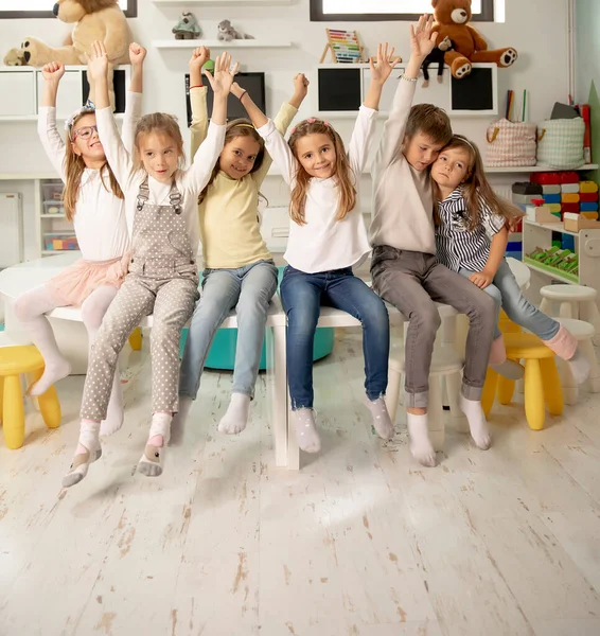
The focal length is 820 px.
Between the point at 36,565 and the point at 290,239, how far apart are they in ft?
3.85

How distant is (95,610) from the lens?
160cm

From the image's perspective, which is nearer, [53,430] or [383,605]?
[383,605]

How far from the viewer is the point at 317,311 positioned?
227 centimetres

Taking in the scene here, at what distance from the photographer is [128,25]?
15.2 ft

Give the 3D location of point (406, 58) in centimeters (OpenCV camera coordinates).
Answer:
(62, -151, 476)

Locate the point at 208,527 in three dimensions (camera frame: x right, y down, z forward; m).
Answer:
(-0.22, 0.50, 1.95)

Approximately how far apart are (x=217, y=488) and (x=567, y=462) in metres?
0.99

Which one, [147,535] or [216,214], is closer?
[147,535]

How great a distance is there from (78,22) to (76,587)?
3609 millimetres

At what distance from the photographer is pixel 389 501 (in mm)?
2074

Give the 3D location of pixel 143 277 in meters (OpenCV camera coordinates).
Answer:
(-0.45, -0.12, 2.36)

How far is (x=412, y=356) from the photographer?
7.50 ft

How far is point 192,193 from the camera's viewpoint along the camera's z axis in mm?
2404

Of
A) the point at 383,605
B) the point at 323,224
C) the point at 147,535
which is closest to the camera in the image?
the point at 383,605

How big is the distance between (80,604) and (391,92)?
3.66 meters

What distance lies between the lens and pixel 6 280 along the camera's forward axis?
288 cm

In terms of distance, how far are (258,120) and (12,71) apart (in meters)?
2.72

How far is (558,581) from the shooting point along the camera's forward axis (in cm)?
168

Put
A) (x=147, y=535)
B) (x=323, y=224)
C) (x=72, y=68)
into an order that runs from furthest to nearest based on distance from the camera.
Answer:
(x=72, y=68) > (x=323, y=224) > (x=147, y=535)

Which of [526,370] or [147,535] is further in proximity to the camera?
[526,370]

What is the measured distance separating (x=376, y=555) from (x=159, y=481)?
698 mm

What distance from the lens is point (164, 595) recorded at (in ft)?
5.42
